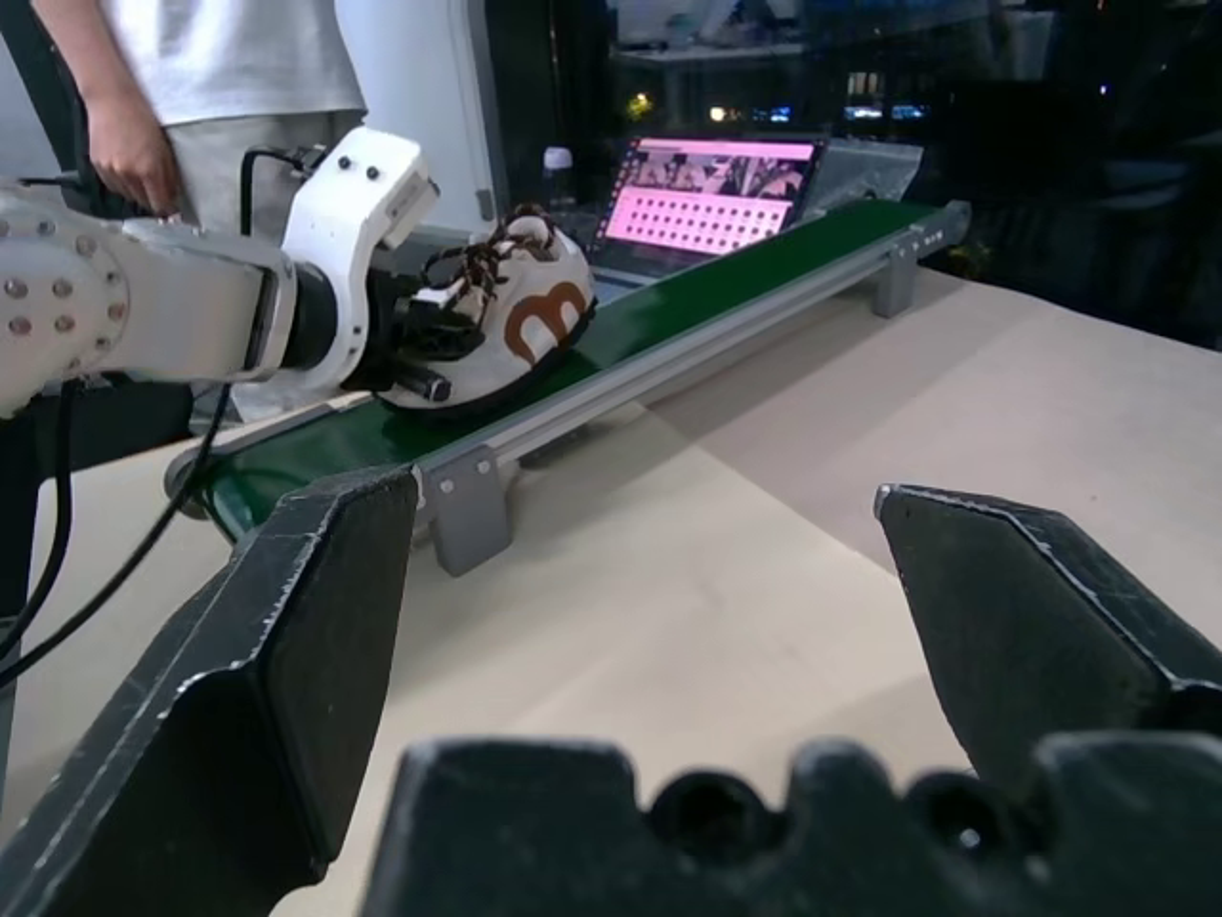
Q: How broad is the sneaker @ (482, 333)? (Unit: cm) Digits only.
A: 8.7
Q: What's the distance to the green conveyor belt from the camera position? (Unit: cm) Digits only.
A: 39.0
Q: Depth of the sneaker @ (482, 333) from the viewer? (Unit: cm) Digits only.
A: 40.3
